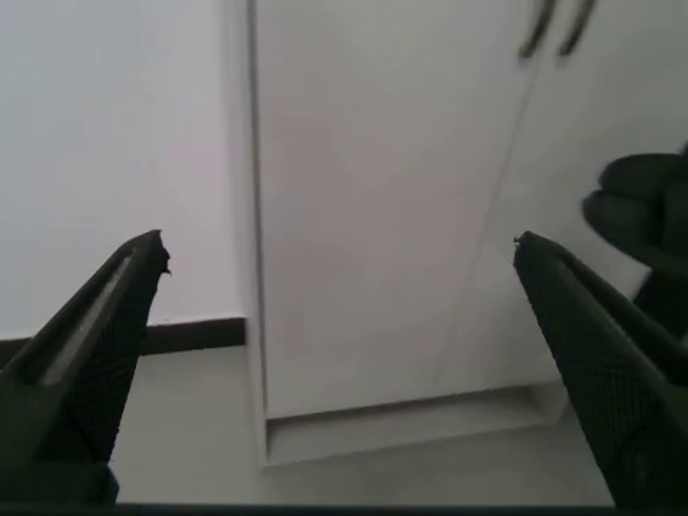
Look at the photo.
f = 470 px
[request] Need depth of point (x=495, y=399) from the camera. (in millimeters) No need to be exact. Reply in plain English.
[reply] The photo places point (x=495, y=399) at a depth of 797 millimetres.
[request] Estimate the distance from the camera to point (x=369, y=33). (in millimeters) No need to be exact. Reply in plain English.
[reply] The camera is separated from point (x=369, y=33) by 329 millimetres.
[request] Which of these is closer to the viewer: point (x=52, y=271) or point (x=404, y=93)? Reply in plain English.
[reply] Between point (x=52, y=271) and point (x=404, y=93), the lens is nearest to point (x=404, y=93).
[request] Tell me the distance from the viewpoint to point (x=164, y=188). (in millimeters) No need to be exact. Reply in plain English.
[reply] In camera coordinates, point (x=164, y=188) has a depth of 604 millimetres.
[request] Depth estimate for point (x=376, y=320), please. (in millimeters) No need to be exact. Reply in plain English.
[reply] The camera depth at point (x=376, y=320) is 518 millimetres.
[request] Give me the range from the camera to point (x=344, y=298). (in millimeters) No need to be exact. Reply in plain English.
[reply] Seen from the camera, point (x=344, y=298) lies at a depth of 483 millimetres.
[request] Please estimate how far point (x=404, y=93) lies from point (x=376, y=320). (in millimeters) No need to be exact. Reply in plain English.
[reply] Point (x=404, y=93) and point (x=376, y=320) are 249 millimetres apart.
